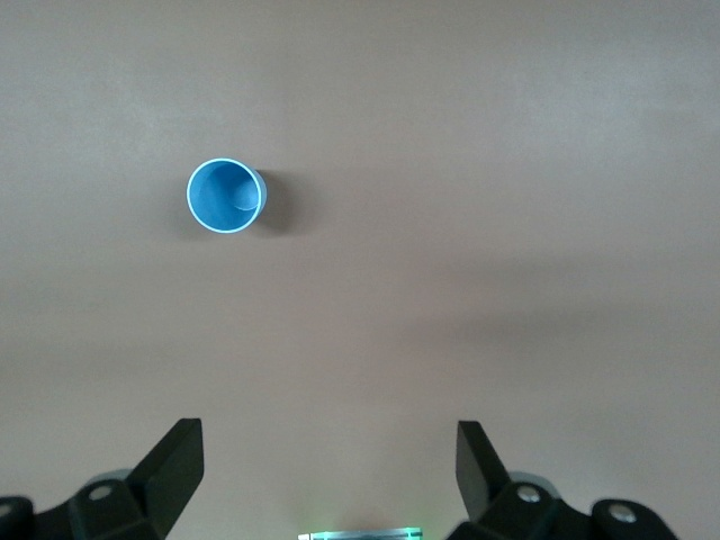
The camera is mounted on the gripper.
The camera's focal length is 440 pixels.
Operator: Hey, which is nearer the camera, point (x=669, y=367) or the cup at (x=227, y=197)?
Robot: the cup at (x=227, y=197)
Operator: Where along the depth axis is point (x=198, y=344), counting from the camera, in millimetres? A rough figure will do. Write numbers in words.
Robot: six hundred three millimetres
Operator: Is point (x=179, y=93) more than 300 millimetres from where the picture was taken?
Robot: yep
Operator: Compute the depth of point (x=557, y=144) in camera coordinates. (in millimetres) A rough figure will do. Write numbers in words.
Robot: five hundred sixty-six millimetres
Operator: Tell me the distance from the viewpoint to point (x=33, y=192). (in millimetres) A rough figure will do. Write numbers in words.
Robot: five hundred forty-nine millimetres
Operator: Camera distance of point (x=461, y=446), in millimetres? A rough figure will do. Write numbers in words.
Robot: one hundred forty-two millimetres
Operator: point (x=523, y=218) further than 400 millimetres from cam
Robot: yep
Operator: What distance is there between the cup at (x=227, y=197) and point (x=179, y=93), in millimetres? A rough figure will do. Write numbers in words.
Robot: one hundred thirty-seven millimetres
